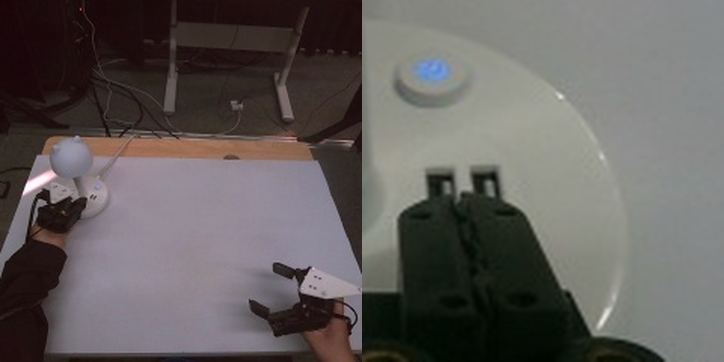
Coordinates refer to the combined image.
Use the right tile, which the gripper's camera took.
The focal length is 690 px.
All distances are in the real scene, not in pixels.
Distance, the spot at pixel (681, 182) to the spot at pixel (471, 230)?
About 0.097 m, straight-line.
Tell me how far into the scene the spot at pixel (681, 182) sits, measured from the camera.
Roughly 0.182 m.
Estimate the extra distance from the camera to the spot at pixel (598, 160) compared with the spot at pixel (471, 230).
About 0.047 m.
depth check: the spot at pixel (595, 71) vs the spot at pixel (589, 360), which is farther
The spot at pixel (595, 71) is farther.
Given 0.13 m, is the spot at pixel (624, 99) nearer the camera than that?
No.
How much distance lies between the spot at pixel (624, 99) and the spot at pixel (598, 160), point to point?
Around 0.061 m.
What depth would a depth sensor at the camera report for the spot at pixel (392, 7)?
Somewhere near 0.217 m.
